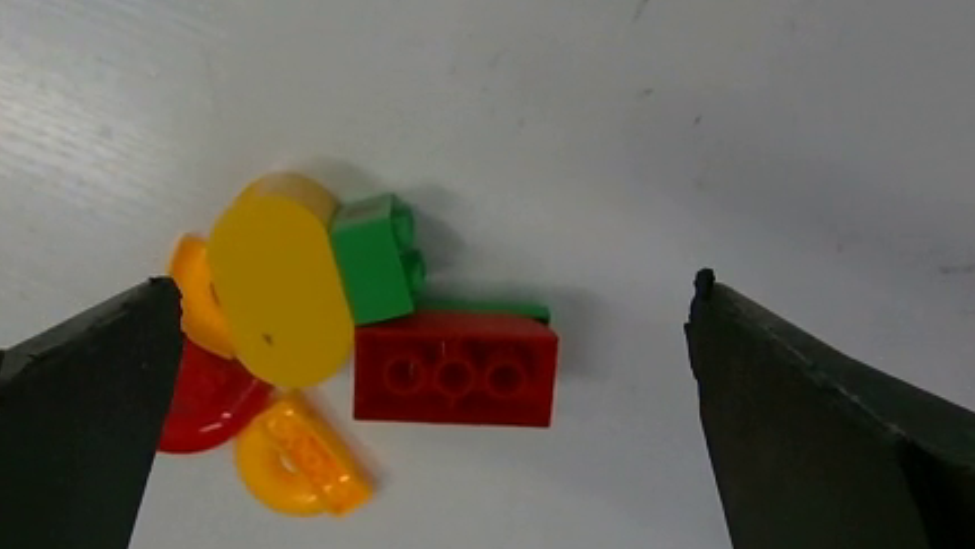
hey, quick one: which side does the yellow lego at x=296, y=466 need to scoot toward to be centred horizontally in the picture? -> right
Relative to the yellow lego at x=296, y=466, where is the red lego at x=432, y=364 along the camera's left/right, up/down and forward/back axes? Use cm. -> 4.8 to the right, 4.1 up and 2.8 back
Would a 2 cm gap between the fingers be wide enough for the red lego at x=432, y=364? -> no
